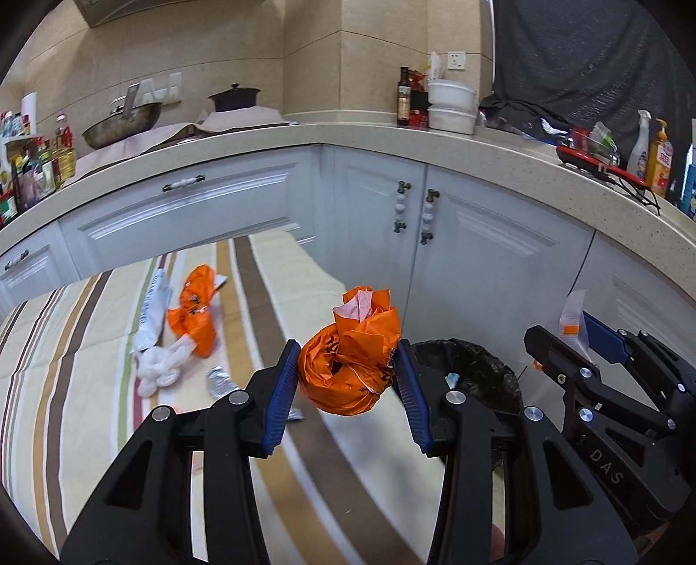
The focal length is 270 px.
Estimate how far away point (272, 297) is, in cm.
30.8
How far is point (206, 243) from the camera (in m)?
0.671
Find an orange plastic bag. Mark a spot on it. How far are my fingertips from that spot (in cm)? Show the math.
Where the fingertips would meet: pixel (348, 351), depth: about 13.1 cm
Orange plastic bag: pixel (346, 367), depth: about 10.3 cm
Ahead = object depth - fingertip depth = 10.3 - 13.1 = -2.8 cm
Right of the fingertips: about -0.1 cm
Down from the fingertips: about 0.0 cm
Total distance = sqrt(ahead^2 + right^2 + down^2) = sqrt((-2.8)^2 + (-0.1)^2 + 0.0^2) = 2.8 cm
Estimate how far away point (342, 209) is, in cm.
77.5
